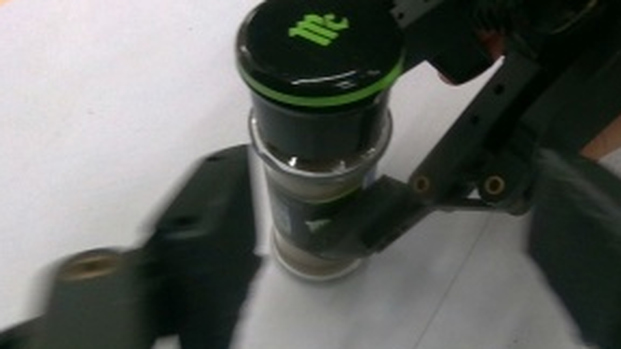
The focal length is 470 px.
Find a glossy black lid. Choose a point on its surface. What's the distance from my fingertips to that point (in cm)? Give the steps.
Where the fingertips would meet: at (387, 204), depth: about 10.8 cm
Glossy black lid: at (320, 42), depth: about 11.1 cm
Ahead = object depth - fingertip depth = 11.1 - 10.8 = 0.3 cm
Right of the fingertips: about -1.6 cm
Down from the fingertips: about -3.9 cm
Straight-line distance = sqrt(ahead^2 + right^2 + down^2) = sqrt(0.3^2 + (-1.6)^2 + (-3.9)^2) = 4.2 cm
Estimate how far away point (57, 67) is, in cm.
24.8
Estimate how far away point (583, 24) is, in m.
0.113
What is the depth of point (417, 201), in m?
0.137
